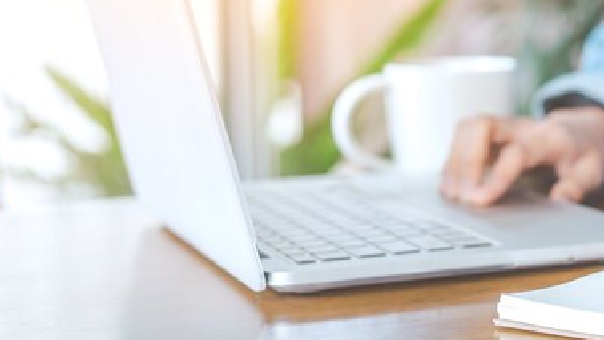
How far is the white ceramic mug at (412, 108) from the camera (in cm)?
124.2
